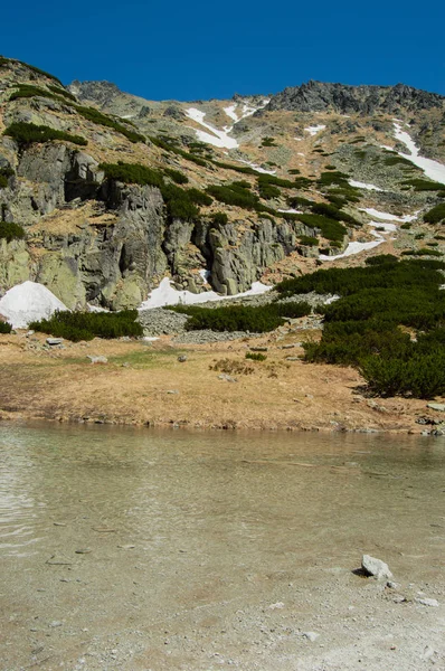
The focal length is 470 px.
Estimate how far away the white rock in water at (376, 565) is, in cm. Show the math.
Edges: (360, 562), (392, 575)
Real span ~ 31.3 cm
Span in the image = sqrt((392 - 360)**2 + (575 - 562)**2) = 35 px
Depth = focal length * real span / span in the image = 470 * 31.3 / 35 = 420.3 cm
